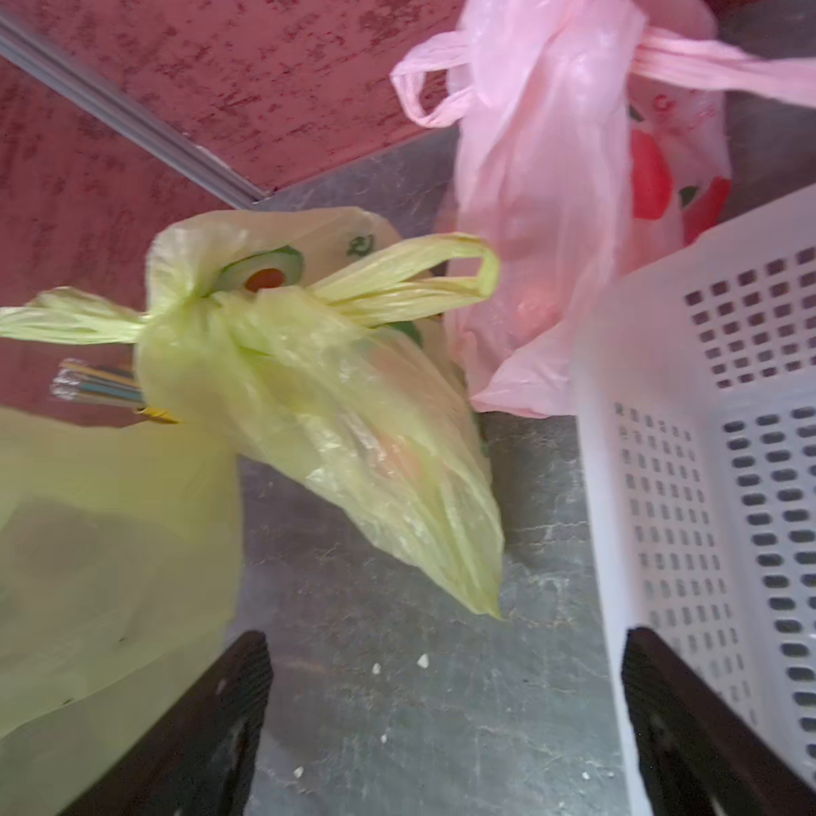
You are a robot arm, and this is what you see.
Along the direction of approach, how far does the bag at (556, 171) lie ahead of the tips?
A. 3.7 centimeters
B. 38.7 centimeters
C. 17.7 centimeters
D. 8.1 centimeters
C

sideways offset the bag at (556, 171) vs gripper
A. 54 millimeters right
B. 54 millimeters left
A

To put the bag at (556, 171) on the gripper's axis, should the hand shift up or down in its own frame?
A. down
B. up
B

